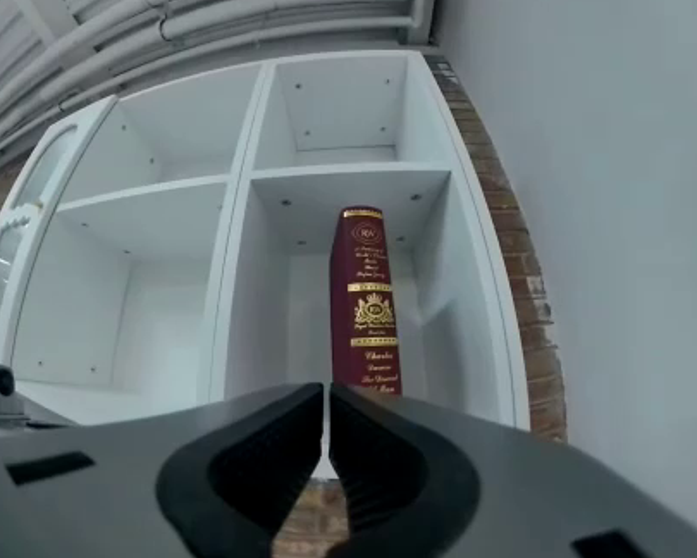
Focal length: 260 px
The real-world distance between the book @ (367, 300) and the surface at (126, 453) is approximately 7.8 inches.
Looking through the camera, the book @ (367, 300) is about 9.0 inches away.
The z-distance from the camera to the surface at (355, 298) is 9.0 inches.
